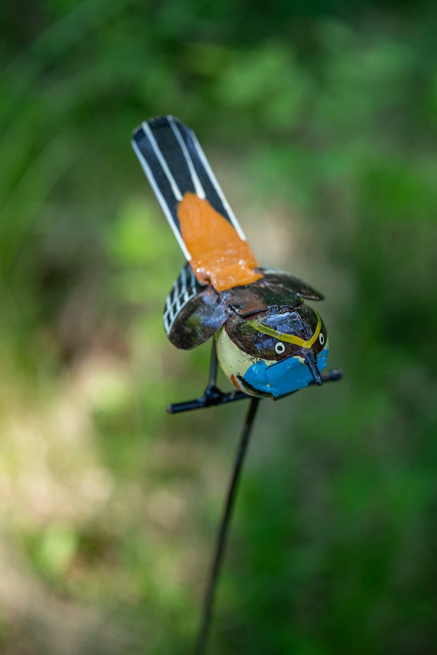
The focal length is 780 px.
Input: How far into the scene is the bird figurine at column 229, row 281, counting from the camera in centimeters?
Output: 30.6
